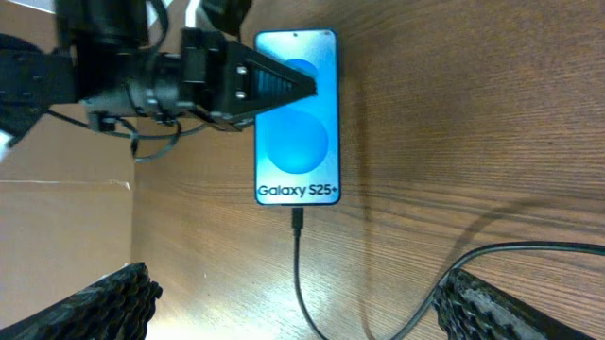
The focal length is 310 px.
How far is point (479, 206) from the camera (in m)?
0.20
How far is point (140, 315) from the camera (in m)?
0.09
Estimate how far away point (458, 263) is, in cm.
20.8
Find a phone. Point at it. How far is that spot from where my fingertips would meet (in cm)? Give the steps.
Where the fingertips would meet: at (299, 281), depth: about 9.5 cm
Phone: at (303, 51), depth: about 23.7 cm
Forward = object depth - fingertip depth = 23.7 - 9.5 = 14.2 cm
Right of the fingertips: about 0.3 cm
Down from the fingertips: about -12.6 cm
Distance = sqrt(forward^2 + right^2 + down^2) = sqrt(14.2^2 + 0.3^2 + (-12.6)^2) = 19.0 cm
